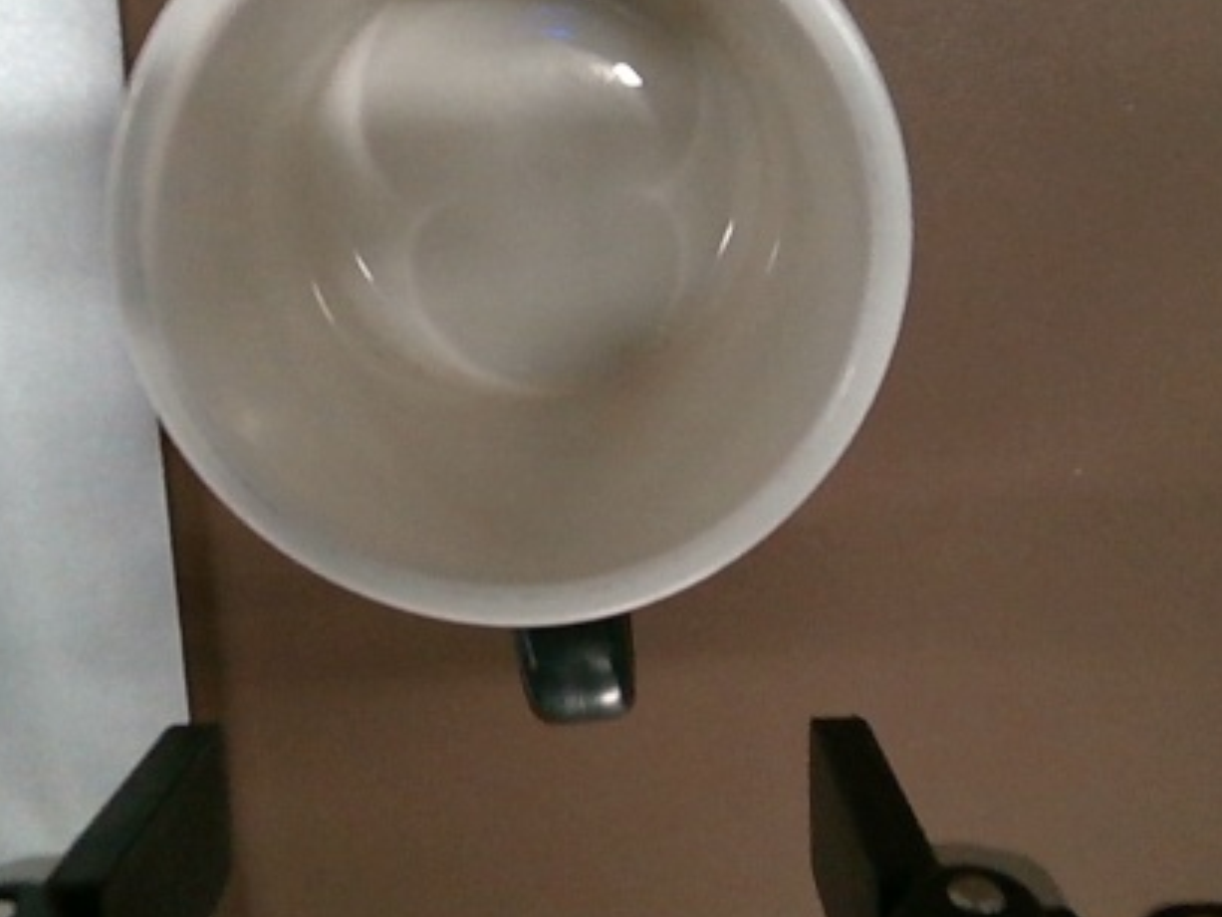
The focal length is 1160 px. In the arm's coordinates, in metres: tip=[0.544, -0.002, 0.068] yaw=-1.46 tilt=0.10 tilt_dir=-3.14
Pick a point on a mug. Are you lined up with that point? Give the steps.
Mug: at (512, 225)
Where the gripper would land: (524, 697)
Offset right in the image: about -0.004 m
Offset up in the image: about 0.066 m
Image right, in the arm's axes = (cos(yaw), sin(yaw)) = (cos(-1.46), sin(-1.46)) = (0.111, -0.994)
Image up, in the arm's axes = (-sin(yaw), cos(yaw)) = (0.994, 0.111)
Move = offset right * image right + offset up * image up = -0.004 * (0.111, -0.994) + 0.066 * (0.994, 0.111) = (0.065, 0.011) m
Goal = tip + move = (0.544, -0.002) + (0.065, 0.011) = (0.609, 0.009) m
Distance to move = sqrt(0.065^2 + 0.011^2) = 0.066 m
Lined up (within 0.02 m)? 0.066 >= 0.02, so no
